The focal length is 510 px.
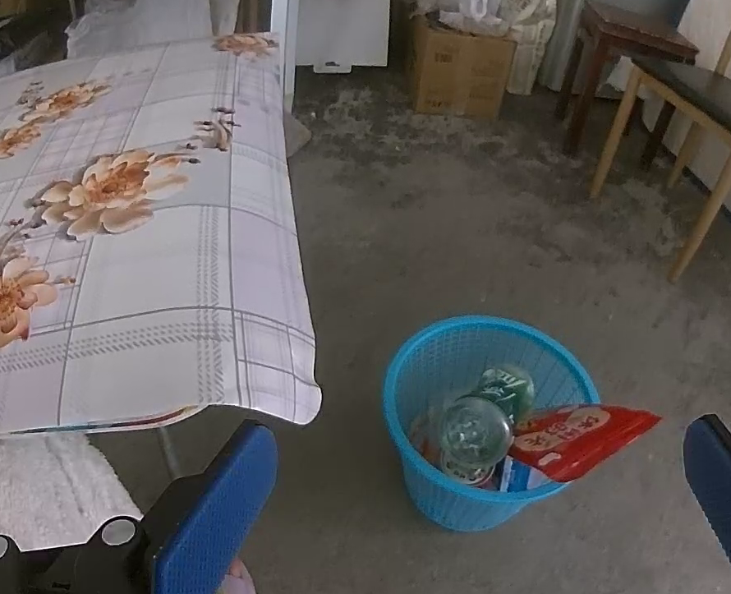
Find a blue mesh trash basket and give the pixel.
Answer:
(555,359)

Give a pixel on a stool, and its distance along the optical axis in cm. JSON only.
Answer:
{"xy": [641, 29], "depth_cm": 109.4}

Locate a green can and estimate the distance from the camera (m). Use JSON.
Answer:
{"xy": [506, 384], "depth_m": 0.529}

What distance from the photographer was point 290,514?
0.636 metres

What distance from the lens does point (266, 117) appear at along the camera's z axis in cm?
45.9

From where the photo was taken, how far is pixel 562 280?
994 millimetres

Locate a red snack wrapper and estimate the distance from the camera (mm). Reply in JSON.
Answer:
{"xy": [580, 435], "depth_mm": 452}

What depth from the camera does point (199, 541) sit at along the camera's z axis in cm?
8.2

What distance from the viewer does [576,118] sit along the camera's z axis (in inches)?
51.28

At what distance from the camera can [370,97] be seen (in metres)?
1.569

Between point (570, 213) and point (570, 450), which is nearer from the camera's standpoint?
point (570, 450)

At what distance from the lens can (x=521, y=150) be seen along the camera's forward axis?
1383 mm

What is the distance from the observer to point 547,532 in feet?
2.020

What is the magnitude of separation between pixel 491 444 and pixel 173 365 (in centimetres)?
31.3

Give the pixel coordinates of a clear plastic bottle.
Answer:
[475,429]

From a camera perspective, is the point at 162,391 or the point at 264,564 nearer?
the point at 162,391

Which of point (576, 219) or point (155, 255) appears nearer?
point (155, 255)

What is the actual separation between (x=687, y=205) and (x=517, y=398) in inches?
44.95

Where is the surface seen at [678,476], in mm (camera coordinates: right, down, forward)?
(487, 299, 665)

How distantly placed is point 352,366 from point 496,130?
986 millimetres

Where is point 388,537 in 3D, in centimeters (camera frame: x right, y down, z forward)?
(1.7, 31.6, 61.8)

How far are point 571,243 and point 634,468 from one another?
57.4cm

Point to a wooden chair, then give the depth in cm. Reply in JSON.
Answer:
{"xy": [724, 108], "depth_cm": 79.4}
